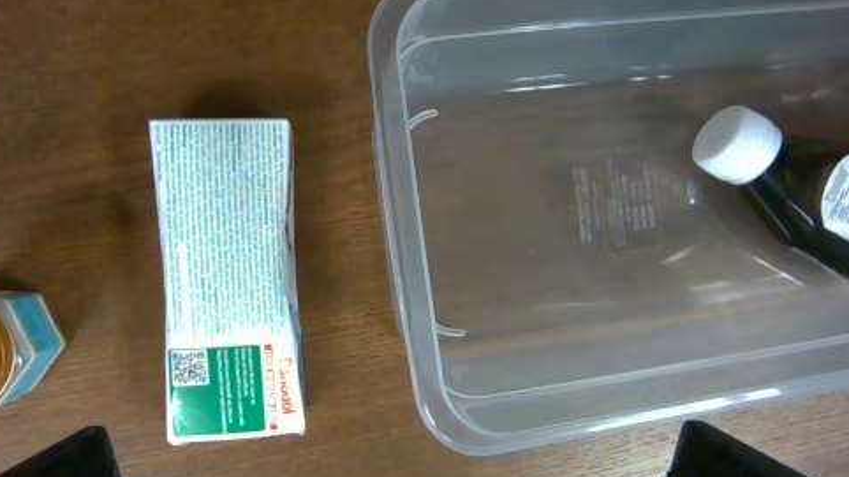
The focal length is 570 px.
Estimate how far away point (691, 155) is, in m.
0.275
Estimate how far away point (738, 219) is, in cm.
27.9
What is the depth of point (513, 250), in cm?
26.0
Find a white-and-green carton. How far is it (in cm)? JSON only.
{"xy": [219, 157], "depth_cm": 20.9}
